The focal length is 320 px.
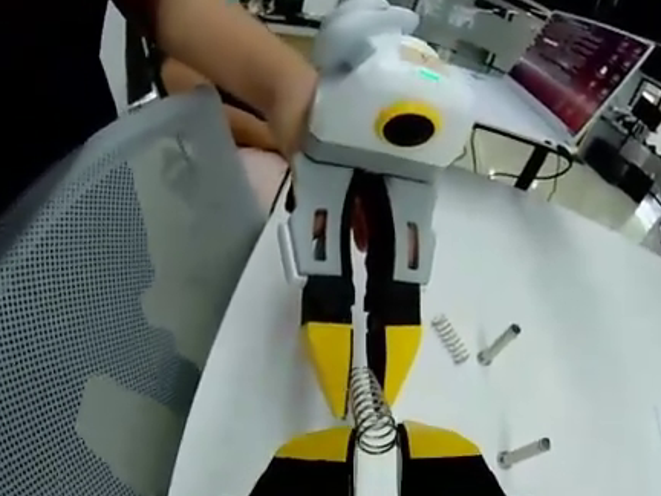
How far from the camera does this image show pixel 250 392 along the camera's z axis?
231 millimetres

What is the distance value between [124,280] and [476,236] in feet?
1.377

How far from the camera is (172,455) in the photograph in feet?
0.717

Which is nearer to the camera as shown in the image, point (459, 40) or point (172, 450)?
point (172, 450)

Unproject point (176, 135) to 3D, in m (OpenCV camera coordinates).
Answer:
(-0.133, -0.099, 0.246)

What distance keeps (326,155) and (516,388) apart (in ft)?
0.909

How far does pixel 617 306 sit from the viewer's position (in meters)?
0.375

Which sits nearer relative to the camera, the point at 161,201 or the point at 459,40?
the point at 161,201

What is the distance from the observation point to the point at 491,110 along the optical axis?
42.4 cm

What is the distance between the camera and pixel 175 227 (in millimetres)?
256

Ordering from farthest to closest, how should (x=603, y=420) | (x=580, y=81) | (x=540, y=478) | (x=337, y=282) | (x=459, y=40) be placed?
(x=459, y=40), (x=580, y=81), (x=603, y=420), (x=540, y=478), (x=337, y=282)

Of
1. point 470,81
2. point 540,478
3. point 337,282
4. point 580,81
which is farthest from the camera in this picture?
point 470,81

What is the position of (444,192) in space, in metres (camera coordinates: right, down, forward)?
(0.180, -0.093, 0.493)

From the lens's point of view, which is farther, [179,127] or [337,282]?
[179,127]

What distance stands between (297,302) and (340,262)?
0.152m

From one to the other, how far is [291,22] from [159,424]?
2251 millimetres

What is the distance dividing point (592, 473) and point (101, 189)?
0.506 metres

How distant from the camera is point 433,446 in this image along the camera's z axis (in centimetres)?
8.1

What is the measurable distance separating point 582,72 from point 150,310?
0.674 m

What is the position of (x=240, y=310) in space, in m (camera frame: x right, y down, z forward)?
(-0.082, 0.054, 0.284)

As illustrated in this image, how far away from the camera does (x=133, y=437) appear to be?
0.623 feet

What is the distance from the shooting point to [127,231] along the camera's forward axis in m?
0.211

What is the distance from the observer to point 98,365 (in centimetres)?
17.8
